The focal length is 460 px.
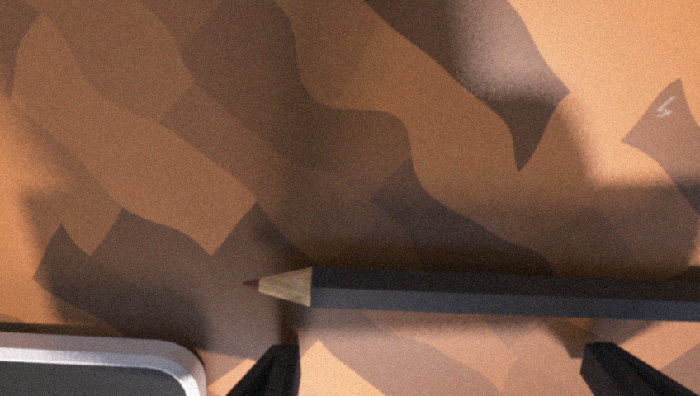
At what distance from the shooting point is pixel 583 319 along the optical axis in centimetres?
10.3

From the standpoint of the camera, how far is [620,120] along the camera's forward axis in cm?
8.8

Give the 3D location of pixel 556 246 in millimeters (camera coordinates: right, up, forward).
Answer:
(43, -10, 97)

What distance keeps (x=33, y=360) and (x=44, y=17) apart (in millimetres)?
69

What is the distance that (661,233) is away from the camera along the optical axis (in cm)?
9.6

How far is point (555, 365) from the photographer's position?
108mm

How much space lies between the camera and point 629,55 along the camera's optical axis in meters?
0.083

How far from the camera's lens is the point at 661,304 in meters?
0.092

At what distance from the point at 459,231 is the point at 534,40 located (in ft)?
0.127

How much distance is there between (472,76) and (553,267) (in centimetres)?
4.5

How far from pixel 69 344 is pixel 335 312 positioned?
5.8cm

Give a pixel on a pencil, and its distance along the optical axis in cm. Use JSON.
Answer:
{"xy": [485, 294], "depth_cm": 9.1}

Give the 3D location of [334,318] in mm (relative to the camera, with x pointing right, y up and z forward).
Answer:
(-3, -27, 103)

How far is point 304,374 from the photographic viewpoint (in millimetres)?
108

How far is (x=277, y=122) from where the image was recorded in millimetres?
87
